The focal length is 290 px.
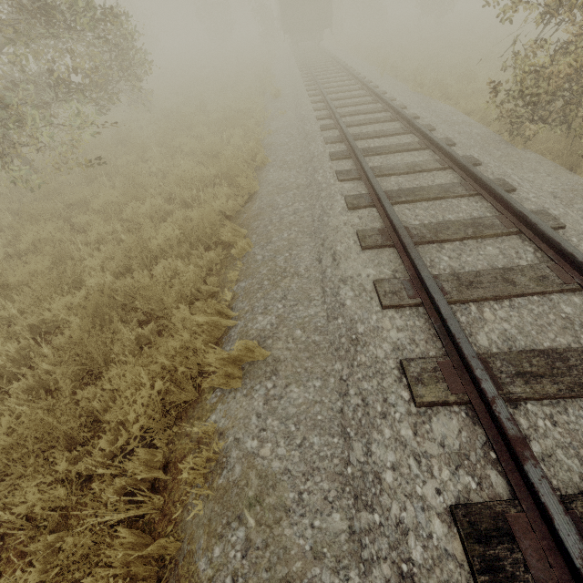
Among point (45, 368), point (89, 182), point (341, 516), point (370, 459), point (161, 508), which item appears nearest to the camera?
point (341, 516)

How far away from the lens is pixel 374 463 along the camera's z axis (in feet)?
6.83

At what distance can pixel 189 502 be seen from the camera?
7.83 feet

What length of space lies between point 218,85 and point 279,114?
8286 mm

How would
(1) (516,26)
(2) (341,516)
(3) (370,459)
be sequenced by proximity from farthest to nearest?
1. (1) (516,26)
2. (3) (370,459)
3. (2) (341,516)

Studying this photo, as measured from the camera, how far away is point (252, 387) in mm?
2723

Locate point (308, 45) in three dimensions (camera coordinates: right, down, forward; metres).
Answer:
(1.43, -20.92, 24.75)

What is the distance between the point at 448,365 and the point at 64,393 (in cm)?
370

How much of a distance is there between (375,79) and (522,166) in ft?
29.4

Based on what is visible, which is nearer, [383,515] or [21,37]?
[383,515]

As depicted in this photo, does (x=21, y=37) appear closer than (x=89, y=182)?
Yes

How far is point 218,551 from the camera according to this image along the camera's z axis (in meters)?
1.94

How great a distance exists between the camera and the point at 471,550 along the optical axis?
1621 mm

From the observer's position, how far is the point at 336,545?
6.08 ft

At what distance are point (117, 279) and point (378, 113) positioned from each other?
7.84 m

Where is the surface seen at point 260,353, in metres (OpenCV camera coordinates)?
(-0.30, 0.62, 2.88)

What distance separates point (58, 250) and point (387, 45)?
25.7 m

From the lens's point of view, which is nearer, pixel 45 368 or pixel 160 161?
pixel 45 368

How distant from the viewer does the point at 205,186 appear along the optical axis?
6.72 meters

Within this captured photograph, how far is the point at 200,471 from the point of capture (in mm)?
2420

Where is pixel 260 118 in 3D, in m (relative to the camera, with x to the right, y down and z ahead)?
(-1.07, -6.04, 10.20)

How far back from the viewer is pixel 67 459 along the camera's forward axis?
273 cm

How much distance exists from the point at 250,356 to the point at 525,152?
667 cm
